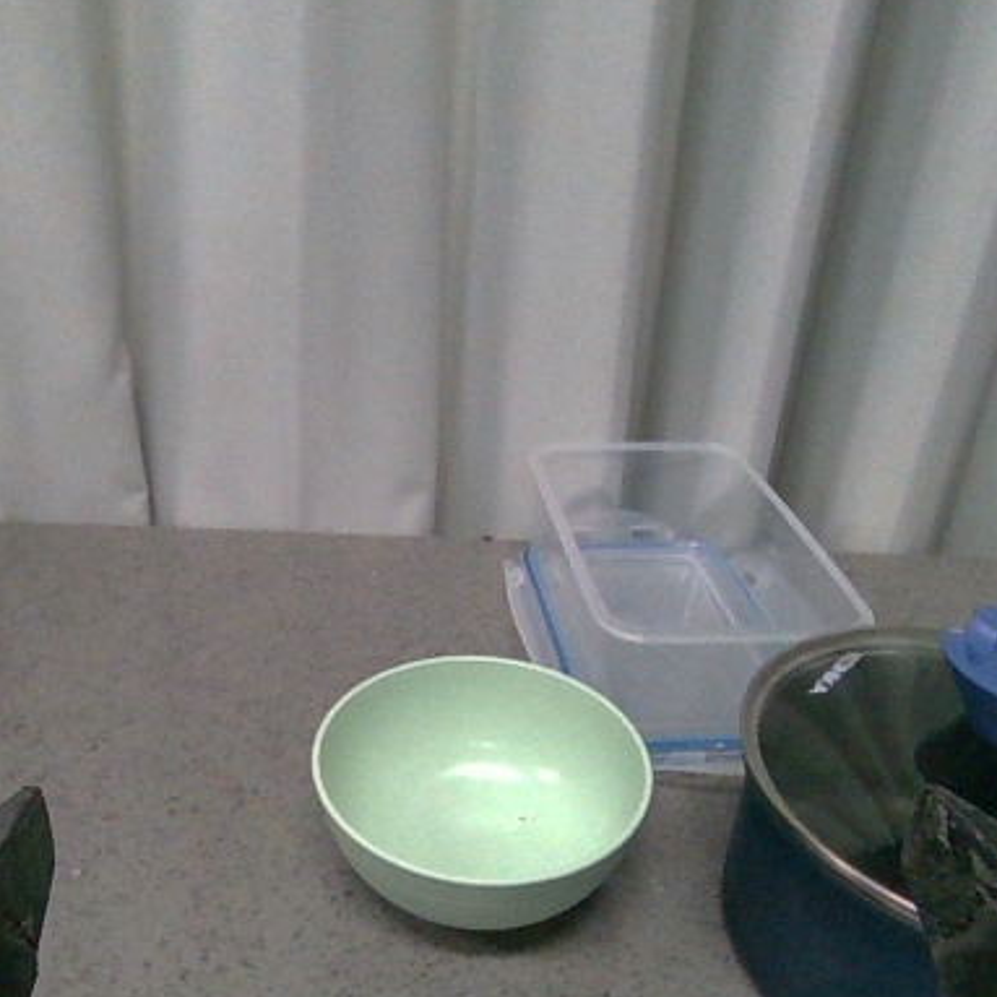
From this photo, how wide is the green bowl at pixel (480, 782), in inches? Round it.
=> 5
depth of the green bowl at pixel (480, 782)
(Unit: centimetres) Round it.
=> 48
